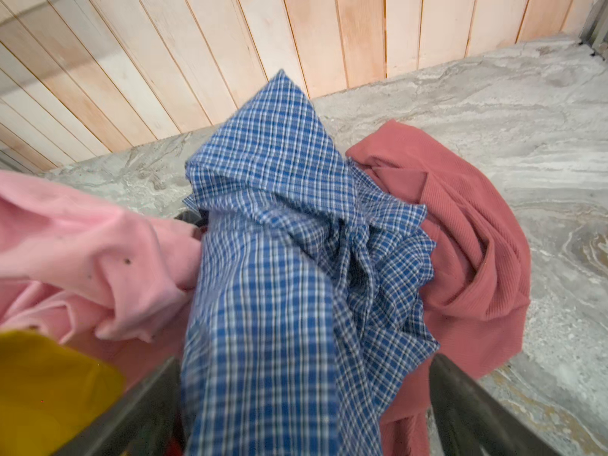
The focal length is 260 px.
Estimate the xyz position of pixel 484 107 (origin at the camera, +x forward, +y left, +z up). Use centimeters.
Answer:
(31.7, -22.6, 14.1)

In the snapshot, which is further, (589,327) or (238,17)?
(238,17)

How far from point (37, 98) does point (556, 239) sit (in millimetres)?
845

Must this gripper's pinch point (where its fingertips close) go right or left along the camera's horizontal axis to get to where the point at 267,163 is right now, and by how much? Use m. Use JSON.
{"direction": "left", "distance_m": 0.022}

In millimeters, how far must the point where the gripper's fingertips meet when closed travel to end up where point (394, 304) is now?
92

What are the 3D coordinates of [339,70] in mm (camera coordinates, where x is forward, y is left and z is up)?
(424, -60, 248)

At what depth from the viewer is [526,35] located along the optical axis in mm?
368

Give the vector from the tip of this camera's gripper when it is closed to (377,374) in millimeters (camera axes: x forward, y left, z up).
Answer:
(52, -43, -30)

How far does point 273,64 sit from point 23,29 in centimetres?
41.3

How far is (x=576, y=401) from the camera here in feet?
0.551

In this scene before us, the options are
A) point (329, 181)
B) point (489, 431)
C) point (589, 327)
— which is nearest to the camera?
point (489, 431)

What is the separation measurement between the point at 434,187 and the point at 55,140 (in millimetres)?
797

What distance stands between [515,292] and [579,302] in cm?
5.4

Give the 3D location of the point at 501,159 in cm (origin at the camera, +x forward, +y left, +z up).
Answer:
(27.3, -21.3, 7.0)

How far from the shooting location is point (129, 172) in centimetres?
49.4

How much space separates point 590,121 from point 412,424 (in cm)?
33.4

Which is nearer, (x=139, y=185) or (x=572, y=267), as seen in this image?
(x=572, y=267)

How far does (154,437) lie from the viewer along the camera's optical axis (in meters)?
0.069

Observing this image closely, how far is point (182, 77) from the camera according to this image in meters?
0.455

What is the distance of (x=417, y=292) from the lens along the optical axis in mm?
179

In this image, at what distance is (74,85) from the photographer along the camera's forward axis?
480 millimetres

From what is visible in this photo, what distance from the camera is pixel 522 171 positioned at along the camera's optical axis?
25.9 centimetres

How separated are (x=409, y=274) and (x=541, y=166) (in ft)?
0.674

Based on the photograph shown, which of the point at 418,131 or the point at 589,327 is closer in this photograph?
the point at 589,327

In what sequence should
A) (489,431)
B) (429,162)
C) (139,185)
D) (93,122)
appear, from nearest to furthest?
1. (489,431)
2. (429,162)
3. (139,185)
4. (93,122)

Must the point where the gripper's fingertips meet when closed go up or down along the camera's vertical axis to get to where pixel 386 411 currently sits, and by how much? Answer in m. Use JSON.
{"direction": "down", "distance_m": 0.070}

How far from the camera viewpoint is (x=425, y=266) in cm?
19.0
